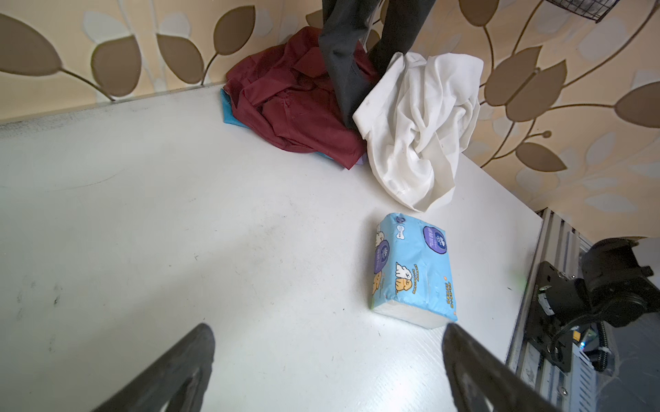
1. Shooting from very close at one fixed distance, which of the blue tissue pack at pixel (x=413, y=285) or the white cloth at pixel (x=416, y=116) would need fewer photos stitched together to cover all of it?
The blue tissue pack.
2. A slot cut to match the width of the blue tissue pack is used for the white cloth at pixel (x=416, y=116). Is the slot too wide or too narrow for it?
Too narrow.
